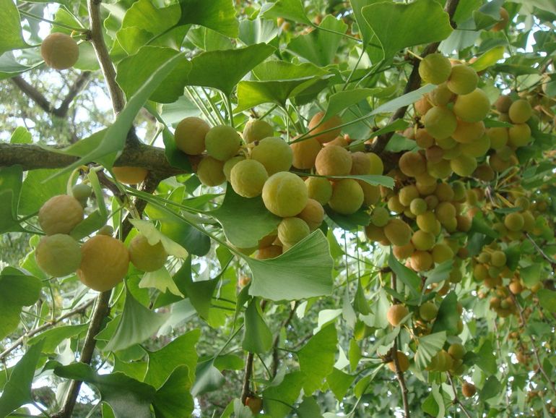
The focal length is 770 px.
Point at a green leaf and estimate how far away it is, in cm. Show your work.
Position in the image: (124, 120)
Opposite edges: (62, 173), (180, 53)
Apparent size = √((180 − 62)² + (173 − 53)²) = 168 px
True size ≈ 7.3 cm
Distance from the camera = focal length × true size / apparent size = 770 × 7.3 / 168 = 33.5 cm
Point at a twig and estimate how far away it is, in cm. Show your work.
Position in the image: (533, 344)
Opposite edges: (510, 291), (555, 394)
Apparent size = √((555 − 510)² + (394 − 291)²) = 112 px
True size ≈ 12.7 cm
Distance from the camera = focal length × true size / apparent size = 770 × 12.7 / 112 = 87.3 cm
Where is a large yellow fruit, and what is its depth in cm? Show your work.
Position in the image: (103, 262)
Opposite edges: (93, 289), (112, 237)
Apparent size = √((112 − 93)² + (289 − 237)²) = 55 px
True size ≈ 2.9 cm
Distance from the camera = focal length × true size / apparent size = 770 × 2.9 / 55 = 40.6 cm
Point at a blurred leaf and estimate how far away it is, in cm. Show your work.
Position in the image: (294, 271)
Opposite edges: (249, 288), (331, 257)
Apparent size = √((331 − 249)² + (288 − 257)²) = 88 px
True size ≈ 4.8 cm
Distance from the camera = focal length × true size / apparent size = 770 × 4.8 / 88 = 42.0 cm
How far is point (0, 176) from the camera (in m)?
0.415
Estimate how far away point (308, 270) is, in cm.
41.9
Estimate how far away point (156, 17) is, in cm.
46.9
